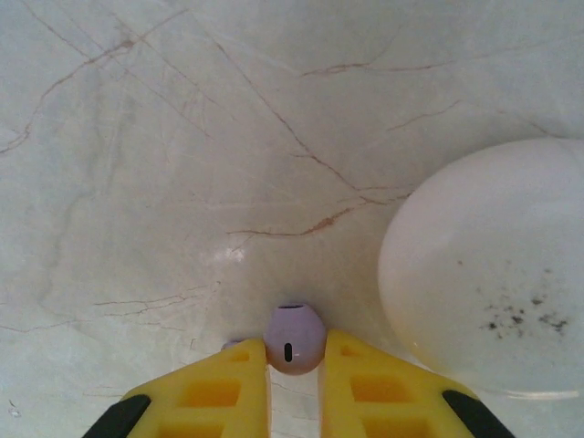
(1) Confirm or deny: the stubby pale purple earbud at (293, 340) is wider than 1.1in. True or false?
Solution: false
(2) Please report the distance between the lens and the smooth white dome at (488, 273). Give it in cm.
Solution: The depth of the smooth white dome at (488, 273) is 5.5cm.
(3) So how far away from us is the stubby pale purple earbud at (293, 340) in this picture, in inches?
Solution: Relative to the camera, the stubby pale purple earbud at (293, 340) sits at a depth of 3.3in.
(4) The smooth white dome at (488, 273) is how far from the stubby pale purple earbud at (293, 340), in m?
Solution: Going straight from the stubby pale purple earbud at (293, 340) to the smooth white dome at (488, 273) covers 0.046m.
